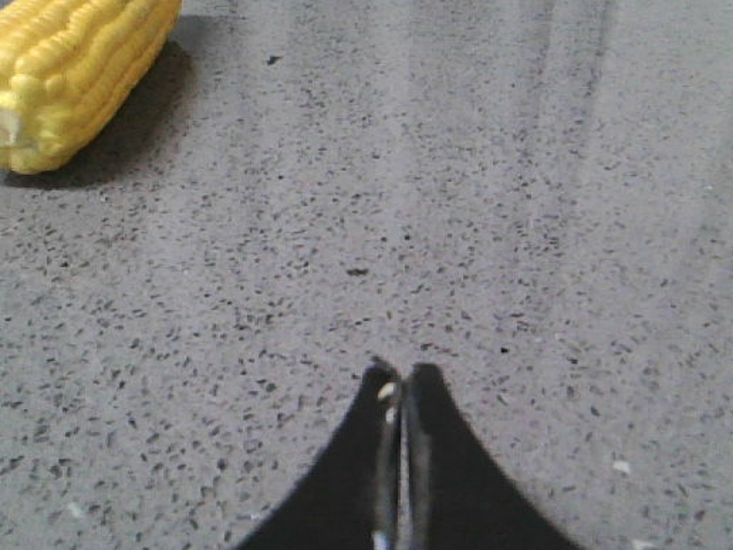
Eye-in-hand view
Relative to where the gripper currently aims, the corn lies 0.109 metres left and 0.039 metres up.
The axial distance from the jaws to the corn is 0.123 metres.
